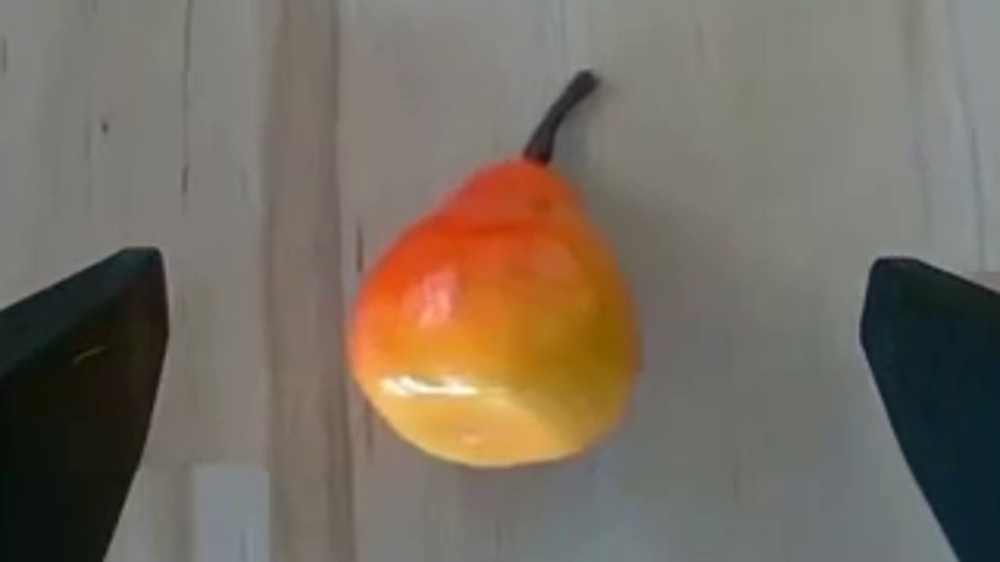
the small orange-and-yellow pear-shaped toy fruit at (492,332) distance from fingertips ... 0.7 centimeters.
